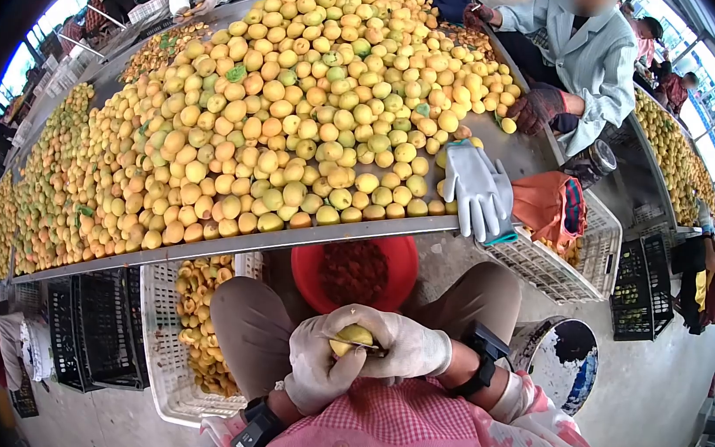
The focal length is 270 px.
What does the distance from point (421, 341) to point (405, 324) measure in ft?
0.08

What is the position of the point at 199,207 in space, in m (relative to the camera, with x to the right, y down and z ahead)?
(-0.313, -0.040, 0.467)

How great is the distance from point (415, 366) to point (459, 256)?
0.71 meters

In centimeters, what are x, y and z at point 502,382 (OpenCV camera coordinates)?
(17.9, 19.5, 25.6)

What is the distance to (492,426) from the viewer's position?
0.20m

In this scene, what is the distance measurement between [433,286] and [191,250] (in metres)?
0.71

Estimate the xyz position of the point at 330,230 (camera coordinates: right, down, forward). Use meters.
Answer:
(-0.044, 0.011, 0.440)

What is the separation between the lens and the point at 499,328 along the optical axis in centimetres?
41.6

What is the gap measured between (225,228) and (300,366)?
0.30 meters

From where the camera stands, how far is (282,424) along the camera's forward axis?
22.5 cm

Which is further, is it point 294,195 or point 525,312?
point 525,312

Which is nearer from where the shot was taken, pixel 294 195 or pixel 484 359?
pixel 484 359

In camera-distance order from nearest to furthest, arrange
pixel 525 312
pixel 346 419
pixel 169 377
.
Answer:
1. pixel 346 419
2. pixel 169 377
3. pixel 525 312

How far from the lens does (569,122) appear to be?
64.7cm

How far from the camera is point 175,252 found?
41.9 centimetres

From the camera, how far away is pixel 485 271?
1.517ft

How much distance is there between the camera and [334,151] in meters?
0.47

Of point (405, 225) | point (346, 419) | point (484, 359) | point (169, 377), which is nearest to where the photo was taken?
point (346, 419)

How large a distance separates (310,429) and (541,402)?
0.981 feet

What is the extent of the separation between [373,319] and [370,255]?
59.9 cm

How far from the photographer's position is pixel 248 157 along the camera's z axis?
472 millimetres

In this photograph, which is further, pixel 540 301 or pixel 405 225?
pixel 540 301

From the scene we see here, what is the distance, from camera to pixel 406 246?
66.4cm
